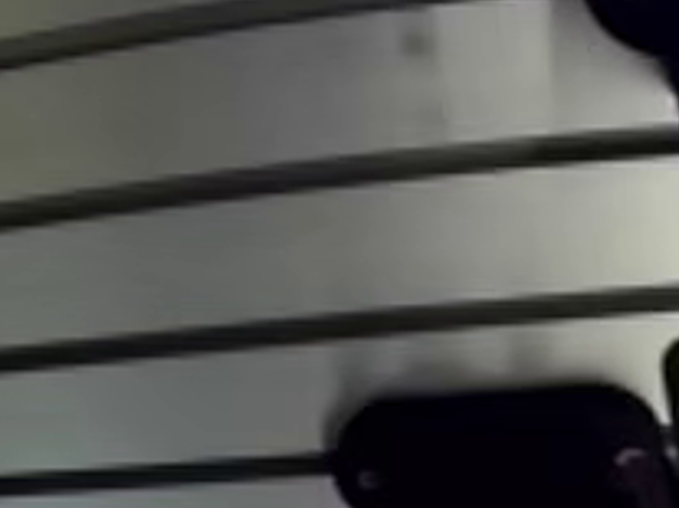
(1) Which one is farther, camera-wise: the spot at 487,188 or the spot at 234,463?
(A) the spot at 487,188
(B) the spot at 234,463
Solution: B
(2) The spot at 316,247 is how far from the spot at 487,188?
(A) 5.3 cm
(B) 2.5 cm
(C) 1.1 cm
Solution: A
(3) depth from camera for the spot at 195,175
(A) 58.2 cm
(B) 23.8 cm
(C) 37.3 cm
(D) 91.0 cm
Solution: C
(4) From this vantage point, how far off is the spot at 451,394?
(A) 38.7 cm
(B) 9.6 cm
(C) 19.3 cm
Solution: A
(5) Find the real distance, not the image one, between the spot at 126,306 and the spot at 451,394.
(A) 10.4 cm
(B) 17.6 cm
Solution: A
